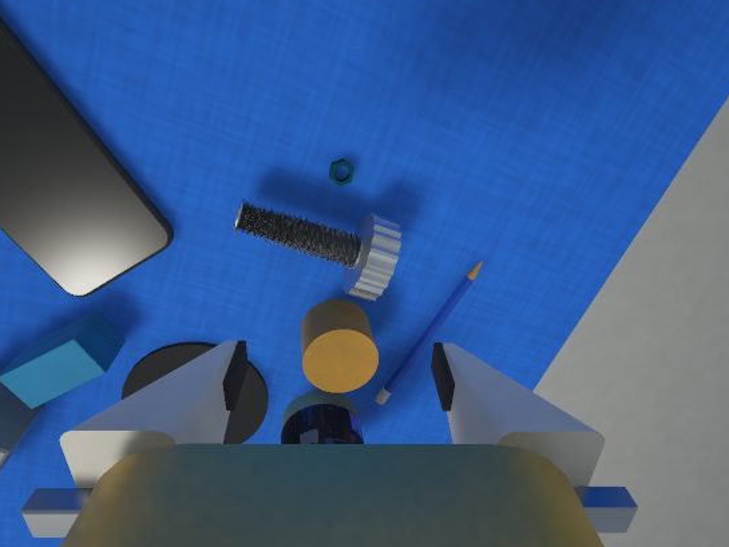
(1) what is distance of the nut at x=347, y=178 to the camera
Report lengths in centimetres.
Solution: around 25.4 cm
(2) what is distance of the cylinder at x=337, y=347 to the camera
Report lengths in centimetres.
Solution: around 26.0 cm
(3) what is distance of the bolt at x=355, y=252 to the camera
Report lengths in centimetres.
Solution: around 24.4 cm
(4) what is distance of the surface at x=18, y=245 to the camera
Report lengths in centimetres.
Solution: around 24.0 cm
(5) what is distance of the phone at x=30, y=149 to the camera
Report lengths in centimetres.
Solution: around 22.1 cm
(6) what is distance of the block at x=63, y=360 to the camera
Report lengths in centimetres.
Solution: around 24.3 cm
